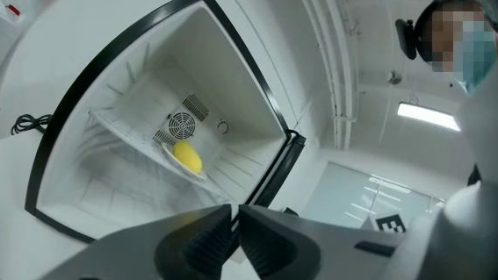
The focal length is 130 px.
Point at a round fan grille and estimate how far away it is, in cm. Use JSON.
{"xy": [181, 124], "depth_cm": 36.9}
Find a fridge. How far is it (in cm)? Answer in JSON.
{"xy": [179, 75], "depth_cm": 33.8}
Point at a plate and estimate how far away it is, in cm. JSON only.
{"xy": [183, 168], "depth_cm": 24.2}
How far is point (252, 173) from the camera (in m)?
0.354
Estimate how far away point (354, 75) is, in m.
1.340
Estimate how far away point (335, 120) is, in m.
1.914
